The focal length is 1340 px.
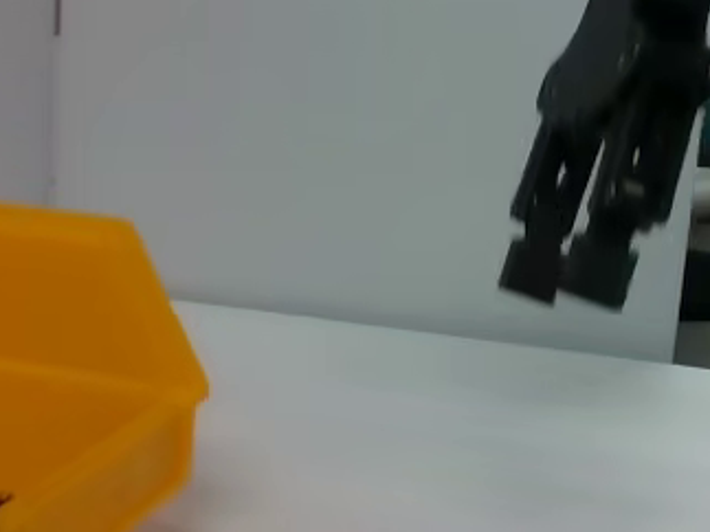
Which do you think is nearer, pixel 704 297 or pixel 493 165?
pixel 493 165

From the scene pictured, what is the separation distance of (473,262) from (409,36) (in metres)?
0.143

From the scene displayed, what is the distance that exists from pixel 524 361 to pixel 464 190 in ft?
0.365

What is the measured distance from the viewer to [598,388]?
2.413ft

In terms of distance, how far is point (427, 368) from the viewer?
0.750 metres

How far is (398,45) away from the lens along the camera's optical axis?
0.796 m

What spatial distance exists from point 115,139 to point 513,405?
31.8 cm

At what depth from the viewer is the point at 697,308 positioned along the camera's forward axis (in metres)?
2.369

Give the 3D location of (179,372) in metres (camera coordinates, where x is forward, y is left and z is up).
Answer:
(0.504, 0.065, -0.039)

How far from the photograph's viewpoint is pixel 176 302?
33.85 inches

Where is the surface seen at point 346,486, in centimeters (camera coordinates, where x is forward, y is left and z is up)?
(58.4, 0.4, -9.5)

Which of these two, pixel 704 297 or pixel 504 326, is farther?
pixel 704 297

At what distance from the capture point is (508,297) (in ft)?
2.681

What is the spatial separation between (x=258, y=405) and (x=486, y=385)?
0.129m

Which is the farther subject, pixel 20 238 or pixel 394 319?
pixel 394 319

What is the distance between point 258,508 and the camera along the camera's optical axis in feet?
1.825

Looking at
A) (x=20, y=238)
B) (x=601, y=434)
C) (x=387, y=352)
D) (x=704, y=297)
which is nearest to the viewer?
(x=20, y=238)

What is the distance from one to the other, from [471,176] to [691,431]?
0.706ft

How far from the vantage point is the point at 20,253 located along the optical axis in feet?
1.685

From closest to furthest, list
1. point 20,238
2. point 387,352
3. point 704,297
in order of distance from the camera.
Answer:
point 20,238 → point 387,352 → point 704,297

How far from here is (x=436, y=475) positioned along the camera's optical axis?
60.0 centimetres

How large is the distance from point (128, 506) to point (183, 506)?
93 mm

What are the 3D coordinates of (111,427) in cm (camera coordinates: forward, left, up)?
(51.0, 9.0, -6.0)
